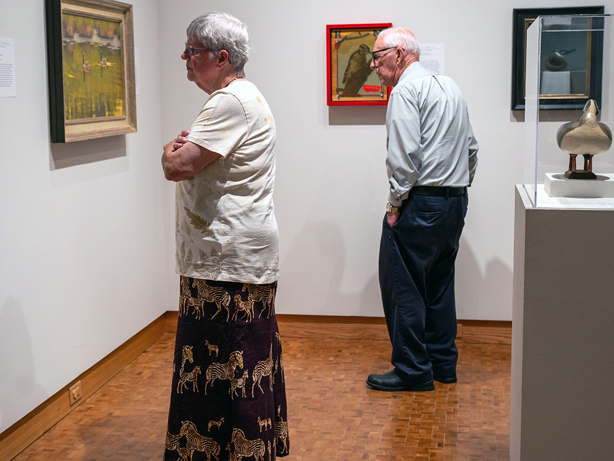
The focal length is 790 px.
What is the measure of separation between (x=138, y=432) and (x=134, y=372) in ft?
2.73

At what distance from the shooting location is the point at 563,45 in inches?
91.5

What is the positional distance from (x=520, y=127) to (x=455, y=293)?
1.05 metres

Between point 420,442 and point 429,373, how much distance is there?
0.66 meters

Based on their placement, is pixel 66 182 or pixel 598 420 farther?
pixel 66 182

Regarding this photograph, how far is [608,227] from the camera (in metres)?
2.34

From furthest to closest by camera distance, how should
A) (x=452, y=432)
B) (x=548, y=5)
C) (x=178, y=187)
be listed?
(x=548, y=5) → (x=452, y=432) → (x=178, y=187)

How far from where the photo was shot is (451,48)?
471cm

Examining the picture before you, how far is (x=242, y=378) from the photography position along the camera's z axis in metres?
2.89

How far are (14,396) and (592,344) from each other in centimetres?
227

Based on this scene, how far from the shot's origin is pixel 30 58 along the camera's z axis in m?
3.38

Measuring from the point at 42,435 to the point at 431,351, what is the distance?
199 cm

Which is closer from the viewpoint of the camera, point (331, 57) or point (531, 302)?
point (531, 302)

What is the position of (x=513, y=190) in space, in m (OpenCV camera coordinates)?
(1.22, -0.24, 4.78)

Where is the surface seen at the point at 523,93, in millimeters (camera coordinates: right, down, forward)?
(1255, -799, 4662)

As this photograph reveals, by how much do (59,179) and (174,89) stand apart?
5.05 feet

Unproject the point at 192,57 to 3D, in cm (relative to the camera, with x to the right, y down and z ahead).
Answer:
(-42, -63, 288)

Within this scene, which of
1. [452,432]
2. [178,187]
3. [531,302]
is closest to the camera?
[531,302]

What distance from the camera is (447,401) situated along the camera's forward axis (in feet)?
13.0

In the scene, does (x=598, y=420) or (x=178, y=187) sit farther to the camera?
(x=178, y=187)

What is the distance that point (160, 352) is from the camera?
4.73 metres

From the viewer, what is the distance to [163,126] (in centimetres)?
505

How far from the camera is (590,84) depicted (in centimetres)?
236
